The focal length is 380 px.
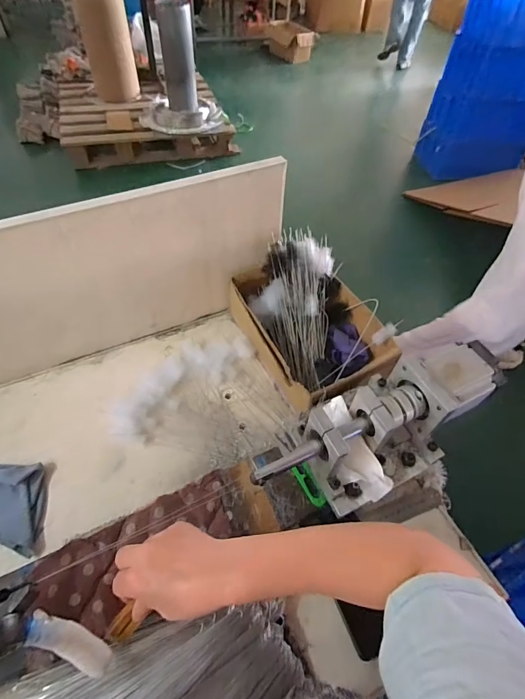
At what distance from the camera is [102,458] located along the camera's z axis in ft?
1.846

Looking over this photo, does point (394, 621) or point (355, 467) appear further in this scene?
point (355, 467)

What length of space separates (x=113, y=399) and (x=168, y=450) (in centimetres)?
12.5

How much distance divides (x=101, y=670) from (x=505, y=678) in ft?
1.178

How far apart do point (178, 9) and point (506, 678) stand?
2923 mm

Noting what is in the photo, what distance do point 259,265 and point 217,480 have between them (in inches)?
15.32

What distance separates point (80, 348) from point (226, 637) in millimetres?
519

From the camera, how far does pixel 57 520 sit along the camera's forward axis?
20.13 inches

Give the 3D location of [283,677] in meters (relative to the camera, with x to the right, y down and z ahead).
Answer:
(0.023, 0.359, 0.411)

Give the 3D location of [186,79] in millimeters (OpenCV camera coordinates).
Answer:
(-481, -1719, 2386)

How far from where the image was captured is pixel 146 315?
0.684m

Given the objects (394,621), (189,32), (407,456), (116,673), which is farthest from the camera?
(189,32)

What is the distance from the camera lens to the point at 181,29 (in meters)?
2.201

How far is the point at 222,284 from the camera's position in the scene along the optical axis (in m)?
0.715

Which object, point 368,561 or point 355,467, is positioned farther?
point 355,467

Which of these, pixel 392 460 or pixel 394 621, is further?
pixel 392 460

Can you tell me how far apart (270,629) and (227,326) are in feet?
1.589

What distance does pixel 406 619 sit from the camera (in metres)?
0.282

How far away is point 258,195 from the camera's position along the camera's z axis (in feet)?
1.965

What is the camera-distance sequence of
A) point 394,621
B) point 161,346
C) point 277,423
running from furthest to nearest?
point 161,346 → point 277,423 → point 394,621

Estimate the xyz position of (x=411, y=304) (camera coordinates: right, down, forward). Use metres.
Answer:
(0.839, -0.256, 2.116)

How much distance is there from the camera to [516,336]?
1.059 metres

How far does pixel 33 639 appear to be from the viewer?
1.107ft
